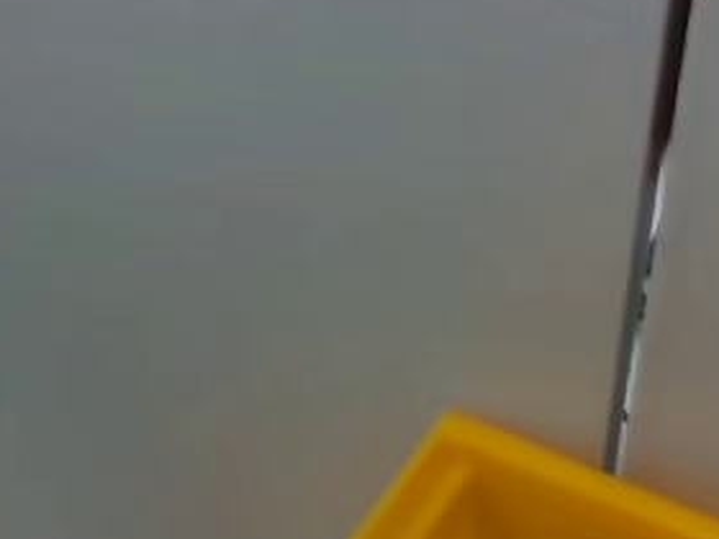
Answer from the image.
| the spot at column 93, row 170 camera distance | 32.6 cm |
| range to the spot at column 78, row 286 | 35.2 cm |
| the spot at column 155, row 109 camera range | 30.8 cm |
